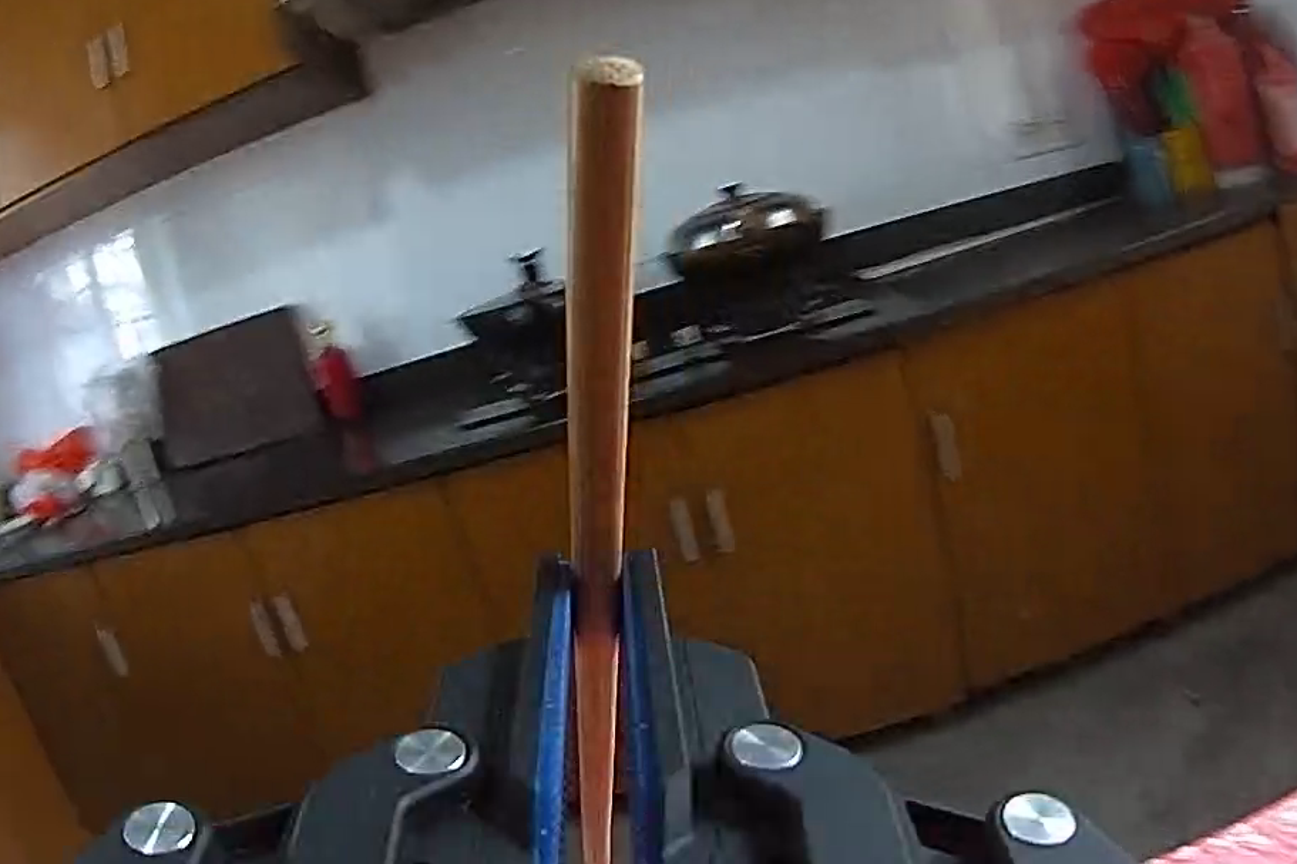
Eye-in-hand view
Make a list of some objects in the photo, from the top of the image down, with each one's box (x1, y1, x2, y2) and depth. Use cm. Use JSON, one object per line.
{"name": "pink bottle", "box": [1176, 14, 1267, 185], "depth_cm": 138.5}
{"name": "black cooking pot", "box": [666, 184, 826, 280], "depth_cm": 151.0}
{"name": "black cooking pot", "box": [458, 251, 668, 389], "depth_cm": 153.7}
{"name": "gas stove", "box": [458, 270, 877, 430], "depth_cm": 155.2}
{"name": "red bottle", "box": [308, 322, 363, 424], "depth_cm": 189.7}
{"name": "red plastic bag", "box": [16, 426, 97, 475], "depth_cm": 197.9}

